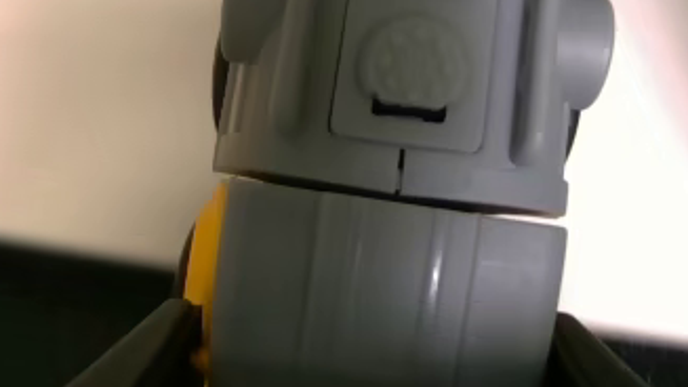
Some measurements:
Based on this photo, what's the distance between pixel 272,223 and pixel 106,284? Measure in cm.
Approximately 11.1 centimetres.
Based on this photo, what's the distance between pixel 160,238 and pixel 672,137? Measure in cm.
Approximately 13.6 centimetres.
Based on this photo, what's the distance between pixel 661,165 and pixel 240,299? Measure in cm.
Approximately 13.9 centimetres.
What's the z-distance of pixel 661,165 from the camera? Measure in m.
Approximately 0.179 metres.
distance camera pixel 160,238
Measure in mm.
Approximately 173 millimetres.
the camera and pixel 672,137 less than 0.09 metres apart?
No.
